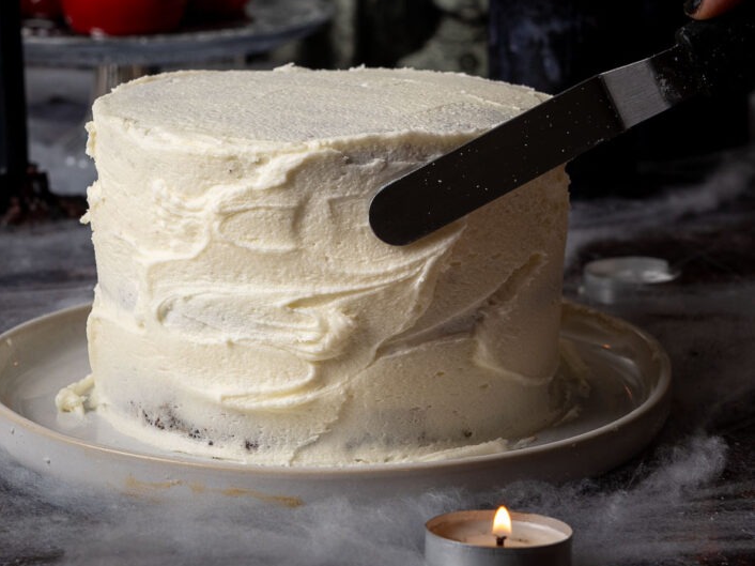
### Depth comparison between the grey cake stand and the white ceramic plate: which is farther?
the grey cake stand

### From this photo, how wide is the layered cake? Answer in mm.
164 millimetres

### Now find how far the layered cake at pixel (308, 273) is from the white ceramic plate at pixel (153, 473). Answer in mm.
84 millimetres

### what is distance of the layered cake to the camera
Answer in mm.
693 millimetres

